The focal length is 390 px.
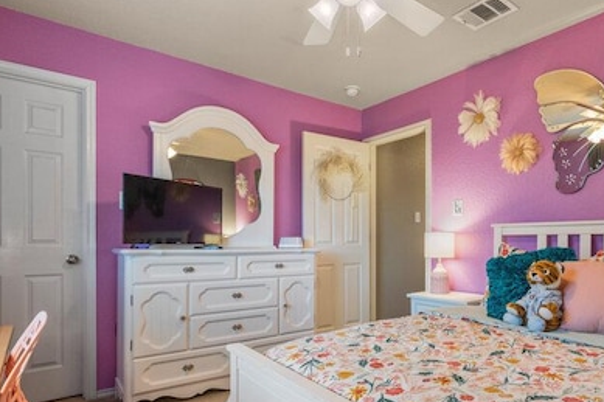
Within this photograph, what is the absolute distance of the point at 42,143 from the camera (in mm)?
2871

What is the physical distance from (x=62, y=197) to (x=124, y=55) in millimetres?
1113

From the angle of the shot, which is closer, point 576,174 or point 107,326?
point 576,174

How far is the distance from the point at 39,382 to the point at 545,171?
3728mm

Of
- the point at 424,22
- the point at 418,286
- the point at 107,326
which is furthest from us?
the point at 418,286

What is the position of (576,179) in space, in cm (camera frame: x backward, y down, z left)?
(-242, -14, -184)

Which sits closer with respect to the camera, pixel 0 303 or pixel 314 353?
pixel 314 353

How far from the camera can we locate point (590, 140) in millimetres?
2382

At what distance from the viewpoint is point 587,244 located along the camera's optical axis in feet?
7.35

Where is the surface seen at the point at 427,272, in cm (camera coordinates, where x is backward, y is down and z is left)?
(-331, 64, -114)

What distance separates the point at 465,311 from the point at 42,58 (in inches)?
123

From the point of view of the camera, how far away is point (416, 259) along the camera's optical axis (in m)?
4.31

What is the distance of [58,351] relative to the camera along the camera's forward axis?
2781 mm

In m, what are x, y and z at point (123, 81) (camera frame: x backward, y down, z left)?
(-3.12, -0.83, 1.25)

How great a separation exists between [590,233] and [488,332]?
46.8 inches

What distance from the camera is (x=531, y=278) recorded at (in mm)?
1805

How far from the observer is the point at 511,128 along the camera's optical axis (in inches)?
112

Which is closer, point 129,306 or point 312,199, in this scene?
point 129,306

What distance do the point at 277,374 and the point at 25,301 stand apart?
217 cm

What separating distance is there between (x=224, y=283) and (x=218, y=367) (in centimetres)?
60

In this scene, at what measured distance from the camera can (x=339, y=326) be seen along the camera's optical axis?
3.76 m

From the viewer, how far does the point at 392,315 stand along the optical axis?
4.51 m

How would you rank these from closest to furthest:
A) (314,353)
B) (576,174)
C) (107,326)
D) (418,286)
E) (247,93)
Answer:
1. (314,353)
2. (576,174)
3. (107,326)
4. (247,93)
5. (418,286)
